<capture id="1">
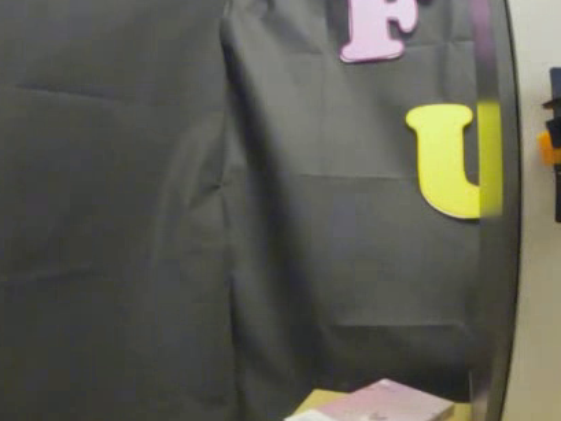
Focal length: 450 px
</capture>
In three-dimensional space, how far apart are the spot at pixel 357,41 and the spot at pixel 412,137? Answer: About 36.1 centimeters.
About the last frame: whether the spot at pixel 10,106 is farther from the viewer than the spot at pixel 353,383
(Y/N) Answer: N.
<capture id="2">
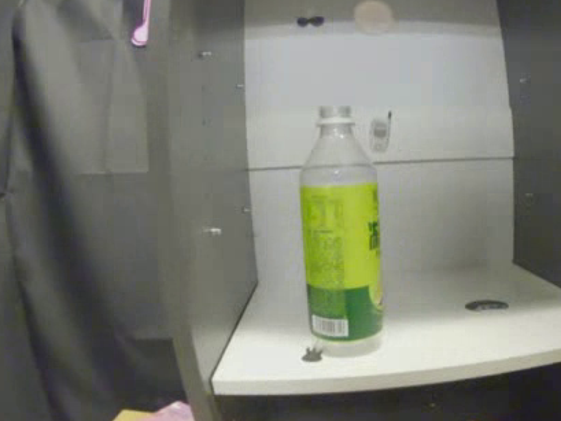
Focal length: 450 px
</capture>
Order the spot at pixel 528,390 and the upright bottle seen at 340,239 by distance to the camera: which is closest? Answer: The upright bottle seen at 340,239.
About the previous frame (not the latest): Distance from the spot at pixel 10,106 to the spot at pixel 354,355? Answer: About 103.7 centimeters.
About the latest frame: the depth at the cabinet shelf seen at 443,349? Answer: About 33.7 centimeters.
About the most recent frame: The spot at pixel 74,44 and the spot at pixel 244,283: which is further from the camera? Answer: The spot at pixel 74,44.
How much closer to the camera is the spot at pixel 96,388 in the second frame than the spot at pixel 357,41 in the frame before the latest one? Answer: 16.6 centimeters.
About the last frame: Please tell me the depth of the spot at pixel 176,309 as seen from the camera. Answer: About 30.4 centimeters.
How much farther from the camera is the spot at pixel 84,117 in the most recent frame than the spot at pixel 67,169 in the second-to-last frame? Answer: 13.0 centimeters.
